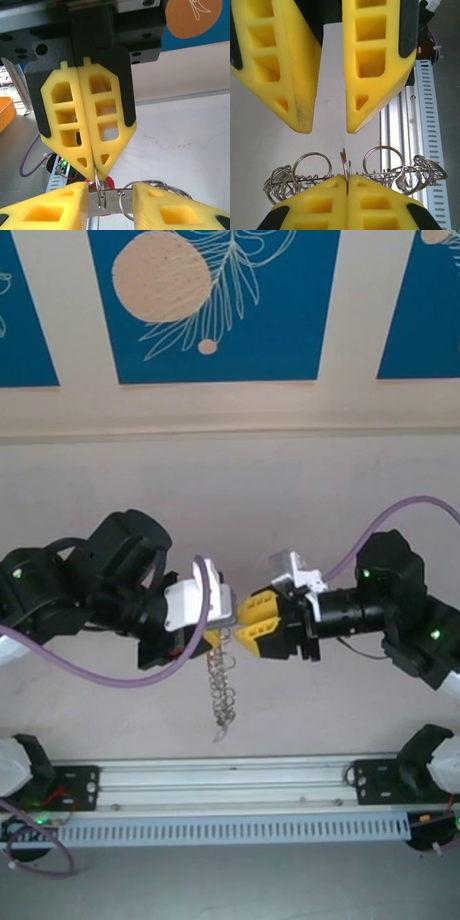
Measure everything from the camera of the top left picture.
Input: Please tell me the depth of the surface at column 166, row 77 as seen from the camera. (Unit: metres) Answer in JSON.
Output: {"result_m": 0.754}
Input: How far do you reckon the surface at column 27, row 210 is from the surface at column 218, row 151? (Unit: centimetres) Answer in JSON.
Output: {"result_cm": 50.8}
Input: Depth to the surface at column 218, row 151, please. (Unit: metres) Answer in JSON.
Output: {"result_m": 0.495}
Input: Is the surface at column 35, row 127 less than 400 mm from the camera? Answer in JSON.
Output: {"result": false}
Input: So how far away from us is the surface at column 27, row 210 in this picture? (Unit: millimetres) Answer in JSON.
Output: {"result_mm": 66}
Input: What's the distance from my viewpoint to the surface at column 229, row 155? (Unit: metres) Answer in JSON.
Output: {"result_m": 0.482}
